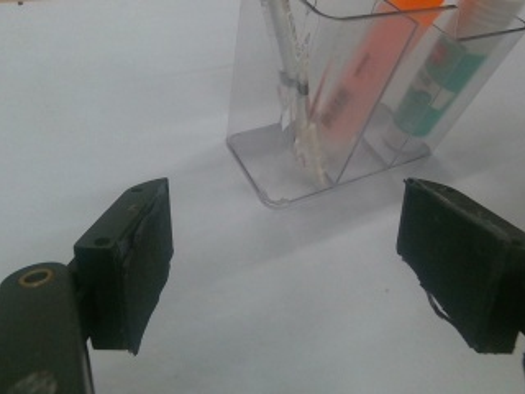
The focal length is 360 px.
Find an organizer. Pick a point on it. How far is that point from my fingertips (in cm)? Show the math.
Where the fingertips would meet: pixel (281, 203), depth ≈ 11.2 cm
Organizer: pixel (361, 156), depth ≈ 19.0 cm
Ahead = object depth − fingertip depth = 19.0 − 11.2 = 7.8 cm
Right of the fingertips ≈ 5.0 cm
Down from the fingertips ≈ -2.4 cm
Total distance = √(ahead² + right² + down²) = √(7.8² + 5.0² + (-2.4)²) = 9.6 cm
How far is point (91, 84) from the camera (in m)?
0.24
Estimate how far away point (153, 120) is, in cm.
22.2
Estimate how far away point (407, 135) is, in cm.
19.4
